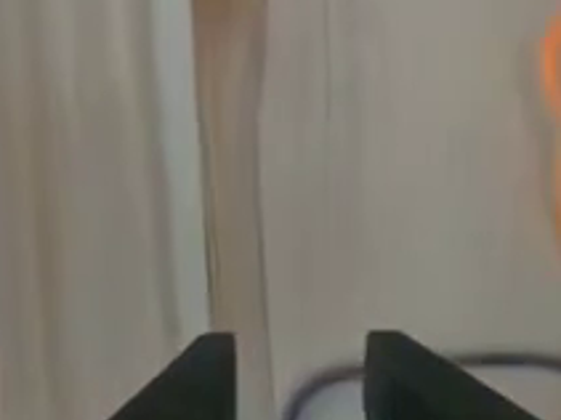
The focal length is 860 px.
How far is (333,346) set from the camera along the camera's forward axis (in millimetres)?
181

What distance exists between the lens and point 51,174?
16.6 centimetres

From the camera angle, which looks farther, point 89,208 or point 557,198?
point 557,198

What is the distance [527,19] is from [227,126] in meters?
0.068

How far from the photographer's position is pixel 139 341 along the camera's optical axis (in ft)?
0.565

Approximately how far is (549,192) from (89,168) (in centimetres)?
9.7

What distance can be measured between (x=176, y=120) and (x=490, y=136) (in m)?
0.066

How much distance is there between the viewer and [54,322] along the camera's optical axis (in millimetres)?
168

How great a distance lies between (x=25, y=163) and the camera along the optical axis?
165 millimetres

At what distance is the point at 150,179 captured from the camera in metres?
0.170

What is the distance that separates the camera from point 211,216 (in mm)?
173

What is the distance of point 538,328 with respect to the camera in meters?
0.191

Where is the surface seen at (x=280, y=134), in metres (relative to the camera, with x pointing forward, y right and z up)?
(0.175, 0.000, 0.015)

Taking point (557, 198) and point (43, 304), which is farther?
point (557, 198)

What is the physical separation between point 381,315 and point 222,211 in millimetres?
41

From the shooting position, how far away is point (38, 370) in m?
0.168

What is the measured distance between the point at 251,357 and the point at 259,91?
5.4 centimetres

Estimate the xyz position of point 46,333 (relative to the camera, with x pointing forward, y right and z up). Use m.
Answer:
(0.168, -0.047, -0.024)

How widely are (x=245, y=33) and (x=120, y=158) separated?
3.5cm

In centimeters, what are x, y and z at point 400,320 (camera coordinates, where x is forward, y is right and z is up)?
(18.4, 2.5, -2.3)
